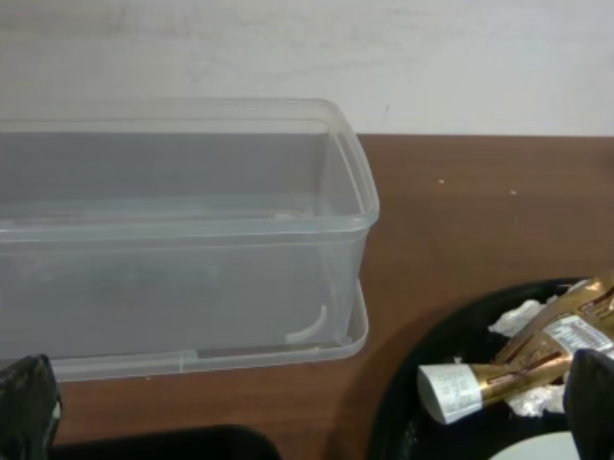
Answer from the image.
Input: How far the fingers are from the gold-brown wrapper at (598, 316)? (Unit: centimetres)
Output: 26.7
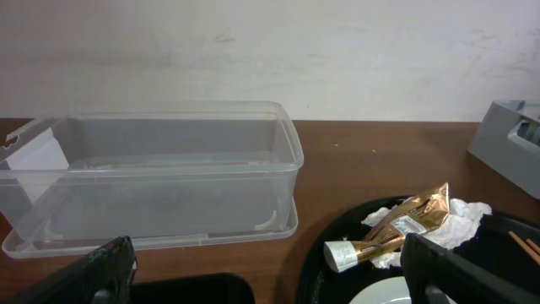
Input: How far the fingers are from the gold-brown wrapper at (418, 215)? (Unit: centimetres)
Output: 26.8
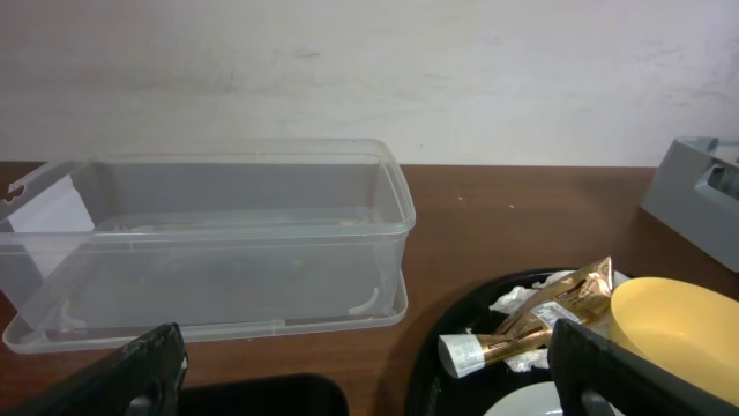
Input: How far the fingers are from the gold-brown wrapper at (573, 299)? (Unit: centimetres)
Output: 26.6
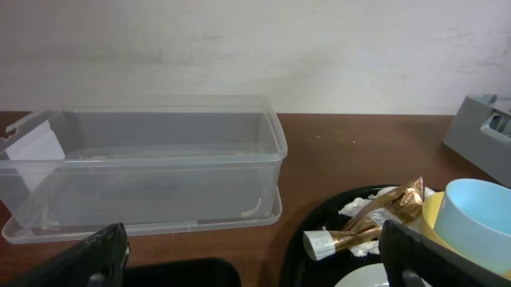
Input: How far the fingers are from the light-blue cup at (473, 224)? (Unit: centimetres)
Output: 22.9
